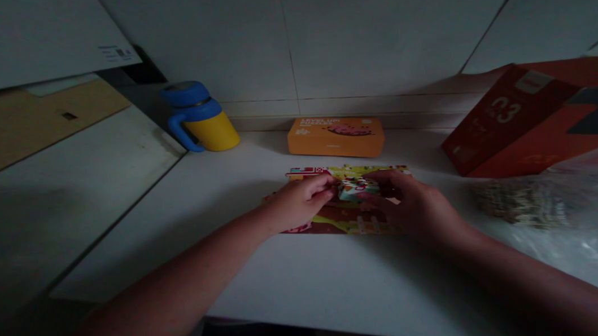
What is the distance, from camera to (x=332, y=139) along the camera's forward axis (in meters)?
0.400

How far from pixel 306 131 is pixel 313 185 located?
0.705ft

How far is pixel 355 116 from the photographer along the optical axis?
0.468 meters

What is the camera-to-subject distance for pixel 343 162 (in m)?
0.406

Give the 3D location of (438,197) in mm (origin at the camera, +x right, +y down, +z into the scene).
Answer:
(181, 50, 217)

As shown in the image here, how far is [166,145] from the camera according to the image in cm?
48.3

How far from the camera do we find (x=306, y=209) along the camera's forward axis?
25.0 cm

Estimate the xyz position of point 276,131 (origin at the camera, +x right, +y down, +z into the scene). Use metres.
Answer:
(-0.066, -0.145, 0.527)

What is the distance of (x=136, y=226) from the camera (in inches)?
13.67

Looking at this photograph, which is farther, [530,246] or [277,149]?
[277,149]

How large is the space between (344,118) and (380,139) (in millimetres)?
132

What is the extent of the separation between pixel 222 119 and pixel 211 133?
2.05 inches

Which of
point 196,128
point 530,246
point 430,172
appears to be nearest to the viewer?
point 530,246

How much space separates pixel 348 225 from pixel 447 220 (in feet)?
0.460

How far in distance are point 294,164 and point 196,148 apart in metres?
0.247

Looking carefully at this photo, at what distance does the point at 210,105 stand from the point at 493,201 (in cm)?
59.1

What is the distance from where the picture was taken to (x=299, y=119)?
0.479 m

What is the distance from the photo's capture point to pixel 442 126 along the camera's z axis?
0.450m

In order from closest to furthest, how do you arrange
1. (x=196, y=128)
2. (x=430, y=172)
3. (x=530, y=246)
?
(x=530, y=246), (x=430, y=172), (x=196, y=128)

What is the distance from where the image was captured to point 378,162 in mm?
398

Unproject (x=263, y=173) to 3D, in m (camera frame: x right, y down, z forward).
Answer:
(-0.082, 0.016, 0.416)

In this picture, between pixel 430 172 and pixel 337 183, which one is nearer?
pixel 337 183

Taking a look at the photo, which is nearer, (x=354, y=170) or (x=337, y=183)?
(x=337, y=183)
